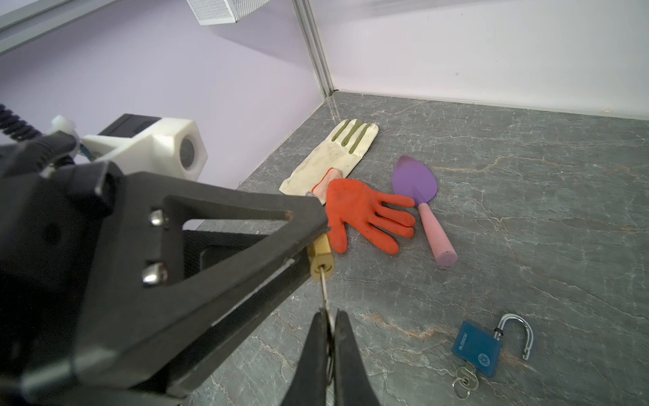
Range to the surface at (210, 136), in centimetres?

Close to 54.9 centimetres.

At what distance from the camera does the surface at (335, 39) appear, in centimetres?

Around 64.6 centimetres.

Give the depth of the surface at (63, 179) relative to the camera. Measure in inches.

3.0 inches.

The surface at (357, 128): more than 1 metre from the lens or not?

nope

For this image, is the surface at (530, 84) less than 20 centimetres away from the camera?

nope

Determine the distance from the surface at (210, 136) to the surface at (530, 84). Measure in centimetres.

About 68.5 centimetres, straight-line.

